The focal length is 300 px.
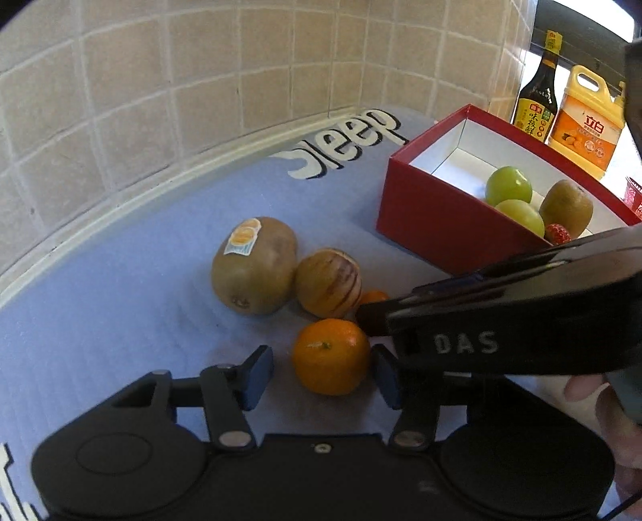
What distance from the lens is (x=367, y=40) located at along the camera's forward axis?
0.329m

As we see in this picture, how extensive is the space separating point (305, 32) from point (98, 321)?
351 millimetres

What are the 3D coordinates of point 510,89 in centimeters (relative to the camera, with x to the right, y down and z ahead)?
(29.8, -30.7, 34.2)

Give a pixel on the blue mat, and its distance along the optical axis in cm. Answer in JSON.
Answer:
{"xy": [120, 305], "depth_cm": 16.7}

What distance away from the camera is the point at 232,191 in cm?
25.4

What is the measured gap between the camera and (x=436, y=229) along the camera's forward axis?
0.654 feet

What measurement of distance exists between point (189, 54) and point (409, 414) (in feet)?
0.964

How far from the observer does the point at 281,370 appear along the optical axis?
0.156 metres

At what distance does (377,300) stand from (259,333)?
0.071m

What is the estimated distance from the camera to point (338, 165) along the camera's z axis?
30.2cm

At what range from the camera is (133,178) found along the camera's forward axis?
0.709 ft

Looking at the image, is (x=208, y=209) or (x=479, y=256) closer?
(x=479, y=256)

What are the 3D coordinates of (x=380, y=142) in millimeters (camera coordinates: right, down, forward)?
(66, -164, 331)

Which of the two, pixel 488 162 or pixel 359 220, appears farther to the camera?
pixel 488 162

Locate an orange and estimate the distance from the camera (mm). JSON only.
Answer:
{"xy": [331, 356], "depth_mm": 127}

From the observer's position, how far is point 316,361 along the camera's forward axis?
0.127 meters

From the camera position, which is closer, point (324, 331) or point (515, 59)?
point (324, 331)

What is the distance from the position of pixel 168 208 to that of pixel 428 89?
0.351 metres

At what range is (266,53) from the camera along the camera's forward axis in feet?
0.798
